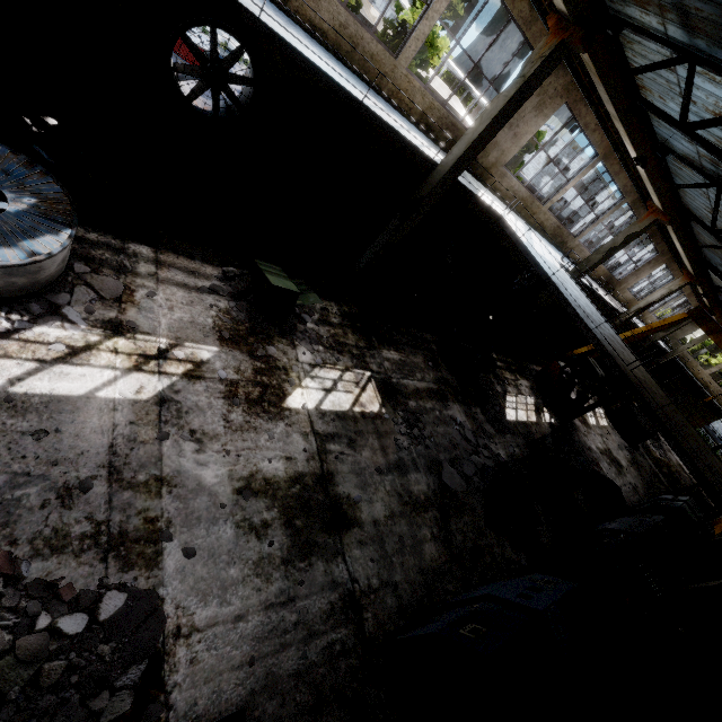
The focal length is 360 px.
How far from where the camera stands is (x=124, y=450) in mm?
4938

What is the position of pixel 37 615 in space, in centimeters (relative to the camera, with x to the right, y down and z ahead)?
(-314, 247, 350)

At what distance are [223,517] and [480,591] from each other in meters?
4.82

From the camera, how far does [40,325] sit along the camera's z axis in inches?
204

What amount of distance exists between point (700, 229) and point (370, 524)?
25860mm

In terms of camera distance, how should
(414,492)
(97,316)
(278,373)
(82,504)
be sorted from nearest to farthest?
(82,504) → (97,316) → (278,373) → (414,492)

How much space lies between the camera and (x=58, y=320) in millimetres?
5371

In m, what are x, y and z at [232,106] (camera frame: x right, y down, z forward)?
(-3.62, -7.18, 10.20)

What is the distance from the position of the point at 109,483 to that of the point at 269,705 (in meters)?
3.34

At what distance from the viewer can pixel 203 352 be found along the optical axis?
6645mm

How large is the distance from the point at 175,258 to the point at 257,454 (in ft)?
14.8

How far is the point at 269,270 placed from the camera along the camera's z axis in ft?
27.2

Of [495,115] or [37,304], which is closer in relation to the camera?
[37,304]

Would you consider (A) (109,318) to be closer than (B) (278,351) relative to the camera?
Yes

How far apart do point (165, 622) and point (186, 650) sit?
0.40 m

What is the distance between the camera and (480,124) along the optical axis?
923 cm

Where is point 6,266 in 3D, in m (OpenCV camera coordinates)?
(-4.44, -1.18, 4.52)

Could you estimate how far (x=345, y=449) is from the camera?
743cm

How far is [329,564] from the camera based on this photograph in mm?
5812

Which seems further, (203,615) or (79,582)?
(203,615)

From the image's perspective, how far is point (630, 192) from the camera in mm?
17344

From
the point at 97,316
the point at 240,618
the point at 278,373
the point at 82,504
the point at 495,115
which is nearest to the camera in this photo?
the point at 82,504

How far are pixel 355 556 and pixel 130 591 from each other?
3.35 metres
